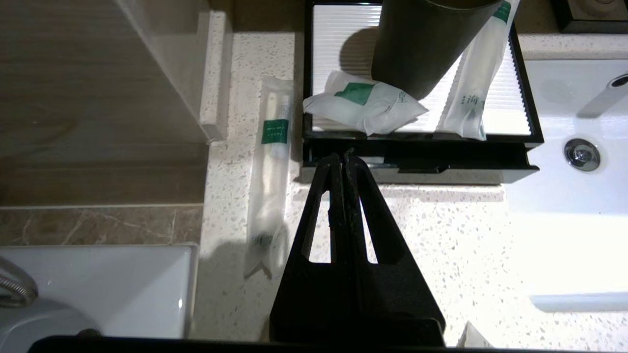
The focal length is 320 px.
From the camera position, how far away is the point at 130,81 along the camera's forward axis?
252mm

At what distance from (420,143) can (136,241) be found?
516 millimetres

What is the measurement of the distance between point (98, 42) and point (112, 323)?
46.0 cm

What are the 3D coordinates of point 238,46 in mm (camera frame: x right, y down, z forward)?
(-91, -158, 386)

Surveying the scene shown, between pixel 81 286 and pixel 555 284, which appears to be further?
pixel 81 286

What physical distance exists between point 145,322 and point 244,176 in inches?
13.30

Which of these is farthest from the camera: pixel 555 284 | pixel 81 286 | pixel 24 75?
pixel 81 286

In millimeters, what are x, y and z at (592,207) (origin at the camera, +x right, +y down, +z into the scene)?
(420, 47, 474)

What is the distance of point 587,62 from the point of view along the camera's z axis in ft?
1.374

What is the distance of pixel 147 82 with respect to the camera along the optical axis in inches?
9.96

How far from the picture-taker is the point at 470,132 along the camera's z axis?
28.7 cm

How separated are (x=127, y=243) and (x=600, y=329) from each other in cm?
65.7

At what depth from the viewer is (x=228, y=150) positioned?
347 millimetres

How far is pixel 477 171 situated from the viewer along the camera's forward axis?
30.7 centimetres

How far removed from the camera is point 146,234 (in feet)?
1.865

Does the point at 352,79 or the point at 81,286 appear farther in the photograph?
the point at 81,286

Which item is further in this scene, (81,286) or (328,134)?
(81,286)

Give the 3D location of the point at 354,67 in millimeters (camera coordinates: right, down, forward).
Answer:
(38, -103, 302)

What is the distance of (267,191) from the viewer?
32.1 cm

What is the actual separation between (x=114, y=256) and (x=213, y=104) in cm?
38.6

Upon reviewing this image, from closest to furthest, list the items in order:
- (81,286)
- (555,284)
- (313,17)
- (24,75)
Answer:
(24,75)
(313,17)
(555,284)
(81,286)

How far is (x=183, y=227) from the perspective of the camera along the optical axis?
576 mm

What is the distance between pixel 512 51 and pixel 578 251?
0.310m
